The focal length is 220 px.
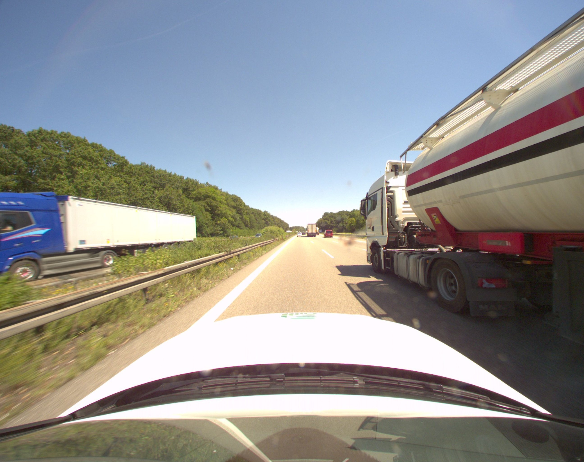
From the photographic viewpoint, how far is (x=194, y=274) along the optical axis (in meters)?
6.92

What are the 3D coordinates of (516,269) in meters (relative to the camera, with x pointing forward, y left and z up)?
(2.79, -2.82, -0.50)

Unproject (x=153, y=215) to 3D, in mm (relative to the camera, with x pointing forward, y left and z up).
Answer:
(17552, 11480, 1119)

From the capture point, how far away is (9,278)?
307 cm

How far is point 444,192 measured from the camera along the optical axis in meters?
4.49

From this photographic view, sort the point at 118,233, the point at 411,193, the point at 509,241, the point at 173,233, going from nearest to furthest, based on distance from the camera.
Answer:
the point at 509,241 < the point at 411,193 < the point at 118,233 < the point at 173,233

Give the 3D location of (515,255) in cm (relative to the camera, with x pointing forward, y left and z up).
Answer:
(338, -338, -40)

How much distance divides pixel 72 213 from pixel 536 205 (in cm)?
1690

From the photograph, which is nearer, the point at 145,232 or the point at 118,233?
the point at 118,233

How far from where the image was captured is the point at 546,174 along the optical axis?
250 cm

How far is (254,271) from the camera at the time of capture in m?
8.52

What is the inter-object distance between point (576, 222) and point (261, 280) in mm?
6316

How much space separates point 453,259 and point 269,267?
6.83 m

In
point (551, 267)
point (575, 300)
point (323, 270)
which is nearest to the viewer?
point (575, 300)

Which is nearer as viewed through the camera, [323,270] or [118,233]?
[323,270]

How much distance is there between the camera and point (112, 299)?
393 cm

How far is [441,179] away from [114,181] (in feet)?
183

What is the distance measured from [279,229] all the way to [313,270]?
28.3m

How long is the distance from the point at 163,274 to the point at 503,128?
22.3 feet

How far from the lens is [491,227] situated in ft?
11.8

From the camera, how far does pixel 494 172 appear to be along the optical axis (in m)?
3.10

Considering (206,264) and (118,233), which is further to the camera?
(118,233)

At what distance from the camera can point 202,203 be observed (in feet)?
226
